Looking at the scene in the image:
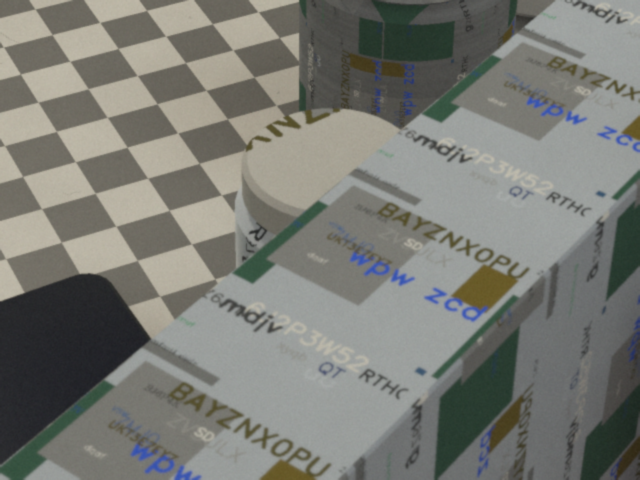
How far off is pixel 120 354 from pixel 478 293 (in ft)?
0.958

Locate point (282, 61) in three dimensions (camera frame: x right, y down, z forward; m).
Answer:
(-0.017, -0.079, 0.844)

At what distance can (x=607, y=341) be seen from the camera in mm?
478

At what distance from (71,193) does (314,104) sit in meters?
0.106

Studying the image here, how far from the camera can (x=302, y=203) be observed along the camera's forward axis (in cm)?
60.2

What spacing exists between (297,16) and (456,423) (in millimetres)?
479

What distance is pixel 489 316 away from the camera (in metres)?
0.414

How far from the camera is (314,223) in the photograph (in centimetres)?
43.7

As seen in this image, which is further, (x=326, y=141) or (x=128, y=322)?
(x=128, y=322)

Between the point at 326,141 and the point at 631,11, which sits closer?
the point at 631,11

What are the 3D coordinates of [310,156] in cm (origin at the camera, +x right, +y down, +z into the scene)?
(-0.3, -2.7, 62.1)

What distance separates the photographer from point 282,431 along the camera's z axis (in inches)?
15.23

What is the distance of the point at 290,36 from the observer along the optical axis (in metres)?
0.859

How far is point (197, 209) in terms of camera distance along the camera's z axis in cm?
76.5

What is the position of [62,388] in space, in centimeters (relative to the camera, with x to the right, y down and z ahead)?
(-9.2, 5.3, 67.6)

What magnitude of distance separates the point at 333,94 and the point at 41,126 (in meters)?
0.138

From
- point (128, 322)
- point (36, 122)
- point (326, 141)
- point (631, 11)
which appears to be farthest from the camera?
point (36, 122)

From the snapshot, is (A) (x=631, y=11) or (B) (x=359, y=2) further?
(B) (x=359, y=2)

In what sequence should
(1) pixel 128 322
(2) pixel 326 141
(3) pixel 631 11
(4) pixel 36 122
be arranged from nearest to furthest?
(3) pixel 631 11 → (2) pixel 326 141 → (1) pixel 128 322 → (4) pixel 36 122

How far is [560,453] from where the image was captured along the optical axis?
0.483 meters

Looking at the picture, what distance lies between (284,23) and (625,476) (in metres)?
0.380

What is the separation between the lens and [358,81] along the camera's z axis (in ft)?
2.408

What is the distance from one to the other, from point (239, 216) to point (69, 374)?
0.329 feet
